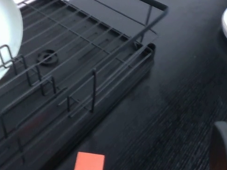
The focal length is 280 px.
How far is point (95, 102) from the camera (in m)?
0.483
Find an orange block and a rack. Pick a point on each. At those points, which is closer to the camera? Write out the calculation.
Orange block: pixel (89, 166), depth ≈ 37.7 cm
Rack: pixel (95, 50), depth ≈ 58.8 cm
Comparison: 37.7 < 58.8
Closer: orange block
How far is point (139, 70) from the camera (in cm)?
56.3
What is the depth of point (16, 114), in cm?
45.2
